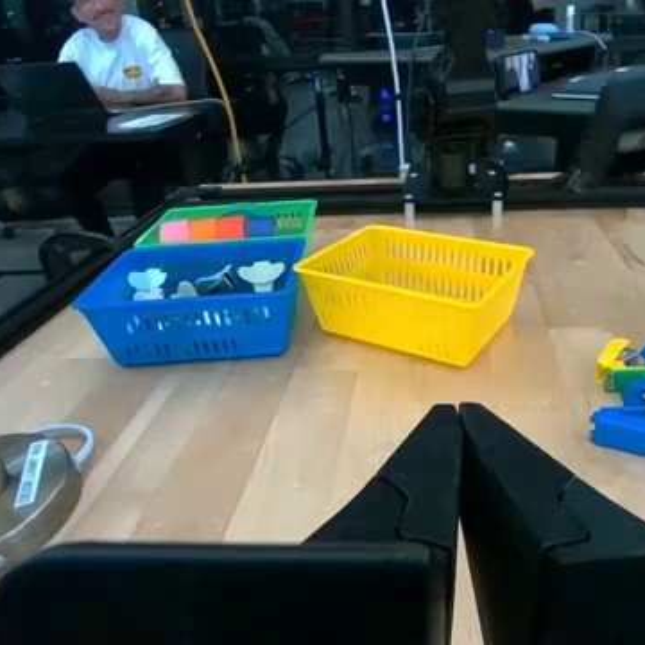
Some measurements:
Q1. Determine whether the blue basket @ (x=233, y=325) is wider than 71 millimeters.
A) Yes B) No
A1. A)

Q2. Need the closer of the blue basket @ (x=233, y=325) and the green basket @ (x=292, y=214) to the camera.
A) the green basket B) the blue basket
A2. B)

Q3. How far is it from the blue basket @ (x=233, y=325) over to the green basket @ (x=292, y=214)?
A) 121 millimeters B) 69 millimeters C) 370 millimeters D) 211 millimeters
A3. D)

